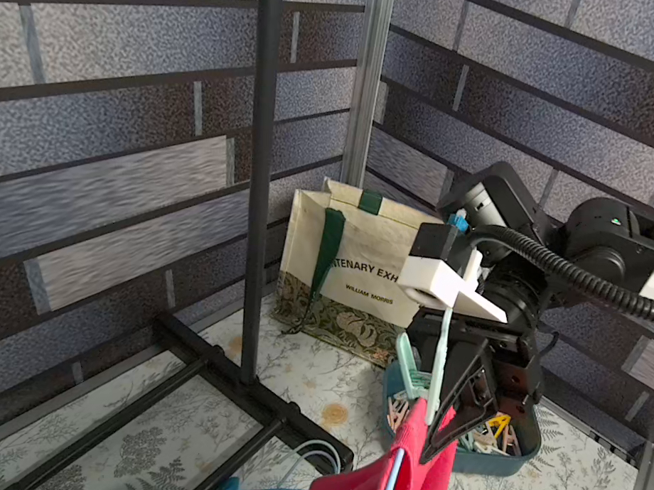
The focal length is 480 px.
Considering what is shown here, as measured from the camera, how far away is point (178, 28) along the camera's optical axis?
0.661 meters

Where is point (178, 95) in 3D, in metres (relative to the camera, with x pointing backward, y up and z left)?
(-0.701, 0.183, 0.187)

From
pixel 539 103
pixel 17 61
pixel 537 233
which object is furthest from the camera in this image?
pixel 539 103

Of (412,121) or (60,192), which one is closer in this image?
(60,192)

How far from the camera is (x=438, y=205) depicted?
0.389 metres

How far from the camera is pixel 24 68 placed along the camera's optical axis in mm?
565

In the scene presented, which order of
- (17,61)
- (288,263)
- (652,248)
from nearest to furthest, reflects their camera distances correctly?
(652,248)
(17,61)
(288,263)

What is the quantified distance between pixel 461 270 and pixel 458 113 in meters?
0.603

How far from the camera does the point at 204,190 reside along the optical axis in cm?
80.1

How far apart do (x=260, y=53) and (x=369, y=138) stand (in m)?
0.515

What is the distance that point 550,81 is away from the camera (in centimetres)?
70.2

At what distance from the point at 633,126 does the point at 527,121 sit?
159 millimetres

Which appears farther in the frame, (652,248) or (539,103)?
(539,103)

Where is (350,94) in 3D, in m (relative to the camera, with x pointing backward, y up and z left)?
(-0.946, 0.268, -0.054)

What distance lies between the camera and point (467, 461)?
2.105 ft

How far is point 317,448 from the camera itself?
0.667 meters

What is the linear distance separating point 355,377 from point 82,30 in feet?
1.853

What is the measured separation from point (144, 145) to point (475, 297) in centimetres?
53.5

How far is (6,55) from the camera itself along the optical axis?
0.548m

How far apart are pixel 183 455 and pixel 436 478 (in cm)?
45.8

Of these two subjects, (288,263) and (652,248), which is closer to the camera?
(652,248)

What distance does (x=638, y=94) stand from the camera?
62.2cm

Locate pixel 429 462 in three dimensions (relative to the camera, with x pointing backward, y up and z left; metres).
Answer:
(-0.303, -0.136, -0.069)
